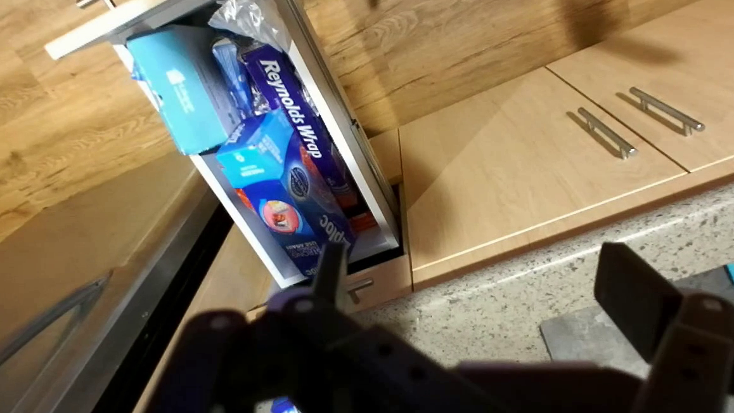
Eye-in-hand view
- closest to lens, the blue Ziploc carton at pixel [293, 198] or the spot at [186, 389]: The spot at [186, 389].
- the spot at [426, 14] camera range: 125.0 cm.
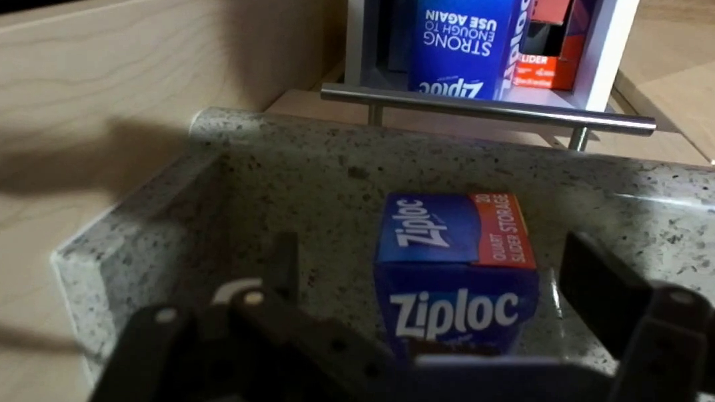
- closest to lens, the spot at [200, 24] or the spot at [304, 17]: The spot at [200, 24].
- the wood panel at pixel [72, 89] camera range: 17.6 cm.
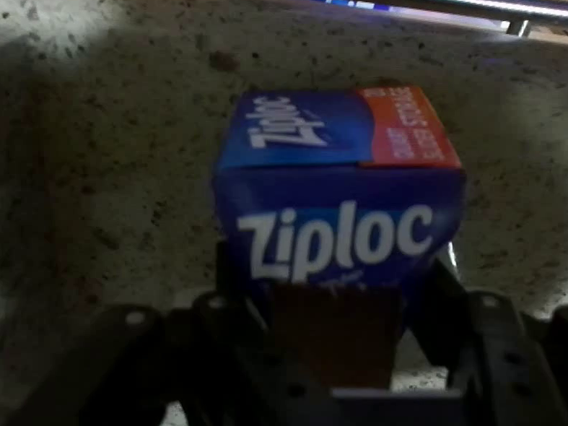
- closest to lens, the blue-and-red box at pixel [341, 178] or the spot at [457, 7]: The blue-and-red box at pixel [341, 178].
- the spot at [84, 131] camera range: 20.9 cm.
